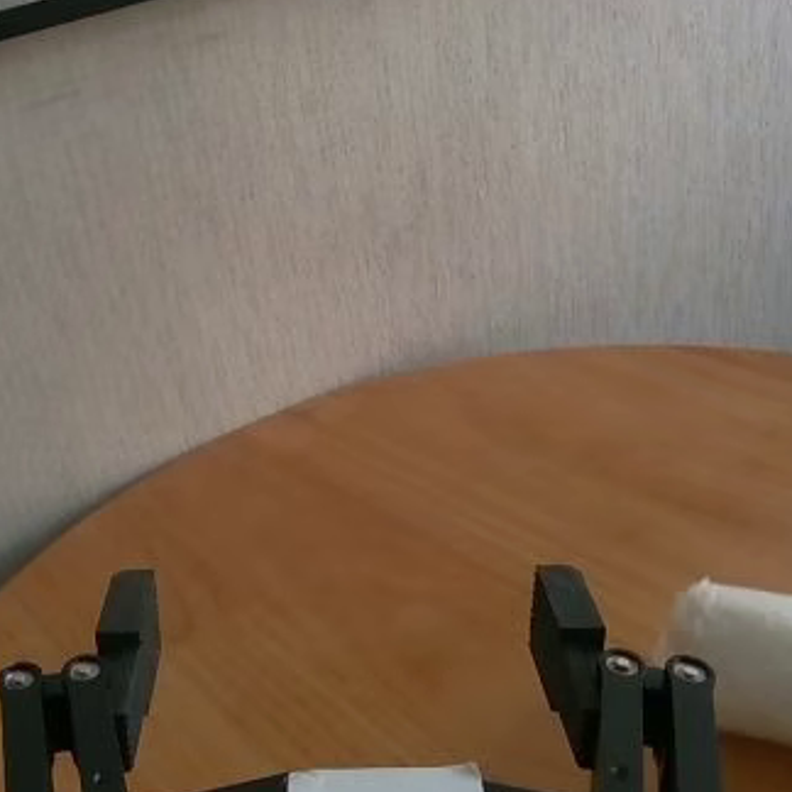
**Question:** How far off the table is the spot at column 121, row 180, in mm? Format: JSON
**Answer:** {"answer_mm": 156}

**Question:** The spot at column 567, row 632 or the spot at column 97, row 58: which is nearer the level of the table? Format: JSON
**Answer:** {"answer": "spot at column 567, row 632"}

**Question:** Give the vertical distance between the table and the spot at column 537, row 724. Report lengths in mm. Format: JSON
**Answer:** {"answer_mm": 0}

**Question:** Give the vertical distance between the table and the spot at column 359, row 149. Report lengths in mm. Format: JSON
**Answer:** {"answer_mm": 131}

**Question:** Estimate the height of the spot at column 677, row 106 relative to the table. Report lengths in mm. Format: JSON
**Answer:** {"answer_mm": 88}

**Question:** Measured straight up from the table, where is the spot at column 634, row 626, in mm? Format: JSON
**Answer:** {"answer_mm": 0}

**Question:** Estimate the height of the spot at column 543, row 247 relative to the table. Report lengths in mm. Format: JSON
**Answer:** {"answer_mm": 32}

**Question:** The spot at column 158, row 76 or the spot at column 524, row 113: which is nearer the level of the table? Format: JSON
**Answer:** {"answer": "spot at column 524, row 113"}

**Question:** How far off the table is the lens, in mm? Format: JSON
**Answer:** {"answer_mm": 297}

